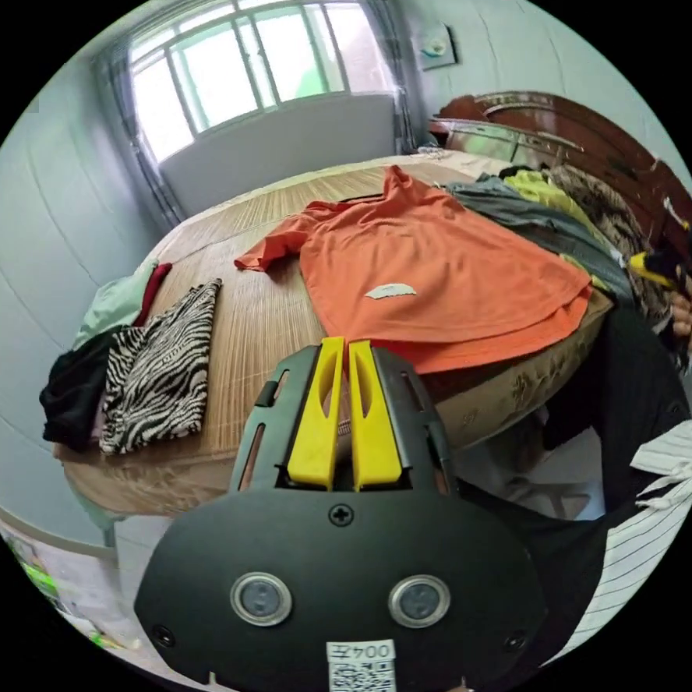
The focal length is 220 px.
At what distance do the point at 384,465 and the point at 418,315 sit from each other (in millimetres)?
306

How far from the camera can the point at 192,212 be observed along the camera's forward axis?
1729 mm

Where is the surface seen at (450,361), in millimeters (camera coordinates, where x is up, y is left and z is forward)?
(-22, -146, 287)

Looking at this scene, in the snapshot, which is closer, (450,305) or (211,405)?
(211,405)

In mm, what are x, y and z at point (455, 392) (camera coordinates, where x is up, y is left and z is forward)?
(-64, -152, 280)

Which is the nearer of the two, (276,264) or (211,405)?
(211,405)

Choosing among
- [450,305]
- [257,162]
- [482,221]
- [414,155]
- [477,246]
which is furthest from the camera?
[257,162]

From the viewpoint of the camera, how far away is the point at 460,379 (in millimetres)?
284

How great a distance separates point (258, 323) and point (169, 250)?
101.7 cm

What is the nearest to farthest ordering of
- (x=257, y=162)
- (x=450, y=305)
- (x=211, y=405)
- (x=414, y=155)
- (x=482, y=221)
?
(x=211, y=405) → (x=450, y=305) → (x=482, y=221) → (x=414, y=155) → (x=257, y=162)

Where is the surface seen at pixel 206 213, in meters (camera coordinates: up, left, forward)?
(0.968, 1.015, 1.232)

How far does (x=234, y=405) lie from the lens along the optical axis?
291 mm

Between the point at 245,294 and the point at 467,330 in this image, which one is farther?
the point at 245,294

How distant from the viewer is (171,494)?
9.67 inches

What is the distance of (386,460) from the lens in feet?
0.22

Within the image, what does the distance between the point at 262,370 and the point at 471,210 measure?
0.80 metres

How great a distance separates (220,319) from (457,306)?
1.531 ft

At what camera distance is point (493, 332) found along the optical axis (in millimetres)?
304

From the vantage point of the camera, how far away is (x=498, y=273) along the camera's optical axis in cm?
38.3

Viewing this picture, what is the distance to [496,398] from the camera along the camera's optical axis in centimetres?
29.3

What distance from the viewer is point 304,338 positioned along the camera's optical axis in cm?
35.2

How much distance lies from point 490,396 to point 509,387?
42 millimetres

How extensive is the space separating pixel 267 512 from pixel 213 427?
0.962 ft
